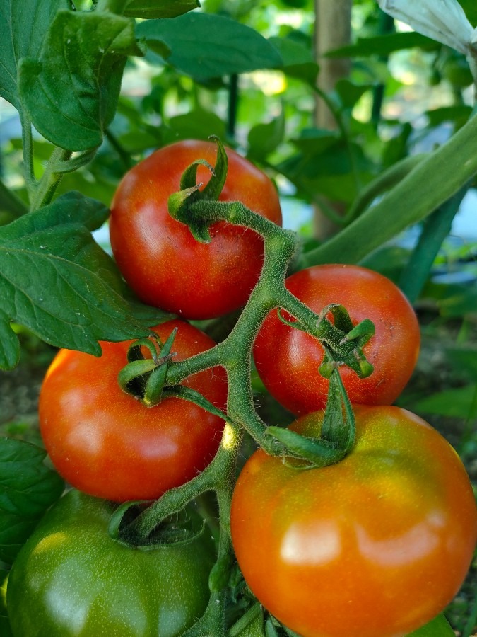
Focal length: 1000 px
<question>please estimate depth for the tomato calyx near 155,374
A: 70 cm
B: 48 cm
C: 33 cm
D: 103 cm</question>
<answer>C</answer>
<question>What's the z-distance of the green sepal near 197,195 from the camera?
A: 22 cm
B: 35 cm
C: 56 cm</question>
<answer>B</answer>
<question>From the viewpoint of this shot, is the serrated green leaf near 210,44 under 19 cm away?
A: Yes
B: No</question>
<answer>B</answer>
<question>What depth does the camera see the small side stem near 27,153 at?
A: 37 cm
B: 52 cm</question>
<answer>A</answer>
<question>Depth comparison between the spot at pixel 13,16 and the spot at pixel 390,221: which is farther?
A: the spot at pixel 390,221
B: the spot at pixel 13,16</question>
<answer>A</answer>
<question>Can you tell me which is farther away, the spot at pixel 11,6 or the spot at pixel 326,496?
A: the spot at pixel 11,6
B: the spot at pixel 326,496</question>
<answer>A</answer>
